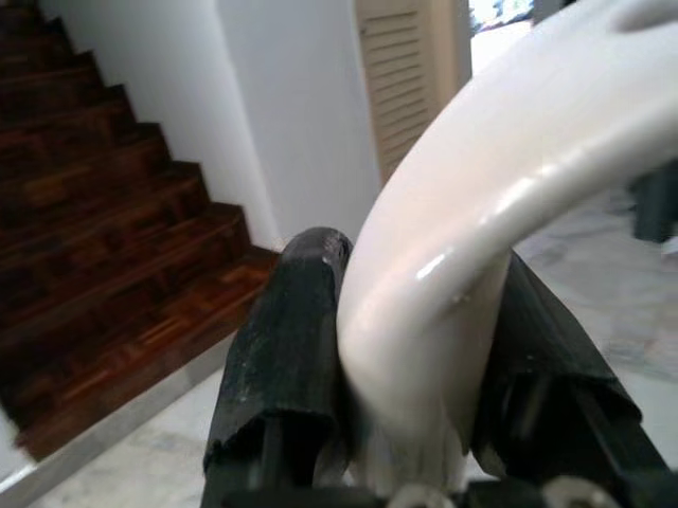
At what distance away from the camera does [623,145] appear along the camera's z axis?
0.061 m

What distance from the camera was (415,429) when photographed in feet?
0.207

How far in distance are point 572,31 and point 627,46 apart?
1.1cm

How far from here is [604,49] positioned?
0.221 ft

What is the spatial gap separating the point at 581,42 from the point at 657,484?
74 mm

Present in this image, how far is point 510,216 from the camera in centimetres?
6.9

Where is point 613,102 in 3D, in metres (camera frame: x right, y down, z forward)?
(0.040, -0.022, 0.062)

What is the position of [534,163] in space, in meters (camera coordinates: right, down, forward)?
(0.030, -0.014, 0.067)

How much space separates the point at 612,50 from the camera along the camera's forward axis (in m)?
0.066

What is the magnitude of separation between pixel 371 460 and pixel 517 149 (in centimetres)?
5.5

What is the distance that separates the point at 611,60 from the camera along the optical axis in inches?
2.58

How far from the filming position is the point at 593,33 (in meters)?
0.070

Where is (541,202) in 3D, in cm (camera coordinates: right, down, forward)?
(3.1, -0.7, 6.6)

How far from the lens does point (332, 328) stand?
6.7 cm

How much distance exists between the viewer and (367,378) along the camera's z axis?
0.061 m
